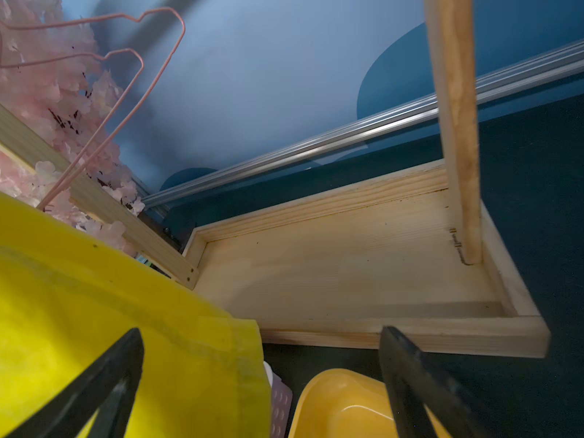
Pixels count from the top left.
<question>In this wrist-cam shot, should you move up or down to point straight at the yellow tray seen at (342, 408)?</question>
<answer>down</answer>
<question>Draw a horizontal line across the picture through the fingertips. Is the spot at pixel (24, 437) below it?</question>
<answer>yes</answer>
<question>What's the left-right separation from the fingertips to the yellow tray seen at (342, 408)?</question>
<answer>right: 99 mm</answer>
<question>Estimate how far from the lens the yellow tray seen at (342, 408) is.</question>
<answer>287 mm</answer>
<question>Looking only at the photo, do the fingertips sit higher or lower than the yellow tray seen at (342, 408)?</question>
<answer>higher</answer>
